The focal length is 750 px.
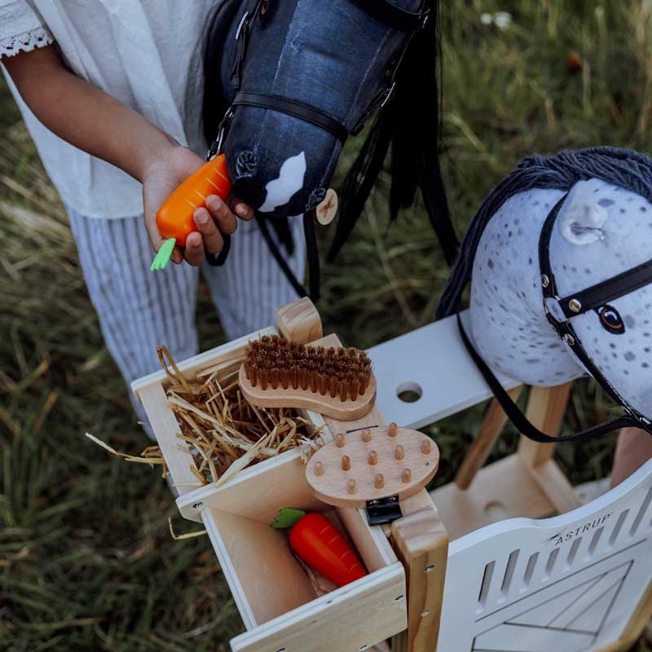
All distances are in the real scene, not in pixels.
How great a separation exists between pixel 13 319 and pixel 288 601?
101 cm

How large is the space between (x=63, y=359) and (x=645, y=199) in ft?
3.77

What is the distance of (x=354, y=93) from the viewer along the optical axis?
62 cm

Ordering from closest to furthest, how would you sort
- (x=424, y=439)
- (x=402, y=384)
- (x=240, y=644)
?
(x=240, y=644), (x=424, y=439), (x=402, y=384)

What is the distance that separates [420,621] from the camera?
2.12 ft

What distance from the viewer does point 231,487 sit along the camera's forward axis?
0.63 meters

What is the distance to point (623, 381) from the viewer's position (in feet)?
2.03

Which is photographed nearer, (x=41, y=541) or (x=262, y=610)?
(x=262, y=610)

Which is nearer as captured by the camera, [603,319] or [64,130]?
[603,319]

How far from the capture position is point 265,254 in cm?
102

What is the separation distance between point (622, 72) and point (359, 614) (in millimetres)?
1383

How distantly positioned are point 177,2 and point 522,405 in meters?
0.80

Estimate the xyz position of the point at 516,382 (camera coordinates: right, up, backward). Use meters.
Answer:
(0.20, -0.06, -0.81)

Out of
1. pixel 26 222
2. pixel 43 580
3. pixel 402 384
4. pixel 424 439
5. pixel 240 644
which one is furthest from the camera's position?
pixel 26 222

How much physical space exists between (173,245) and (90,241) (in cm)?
36

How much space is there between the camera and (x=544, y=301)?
0.65 metres

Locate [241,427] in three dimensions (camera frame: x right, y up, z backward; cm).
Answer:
(-8, -10, -72)

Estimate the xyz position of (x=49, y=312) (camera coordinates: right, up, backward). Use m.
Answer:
(-0.54, 0.03, -1.47)

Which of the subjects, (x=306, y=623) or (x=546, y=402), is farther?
(x=546, y=402)

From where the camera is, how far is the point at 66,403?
53.7 inches

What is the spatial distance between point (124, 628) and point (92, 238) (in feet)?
1.95

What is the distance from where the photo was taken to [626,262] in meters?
0.57

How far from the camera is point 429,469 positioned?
0.61 m
